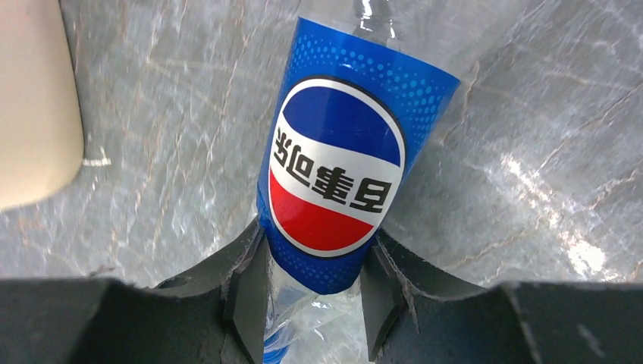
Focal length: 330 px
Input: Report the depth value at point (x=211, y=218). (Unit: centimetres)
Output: Roughly 19 cm from the viewpoint.
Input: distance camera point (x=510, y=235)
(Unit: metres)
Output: It's about 0.13 m away.
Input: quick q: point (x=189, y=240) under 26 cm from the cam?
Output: Yes.
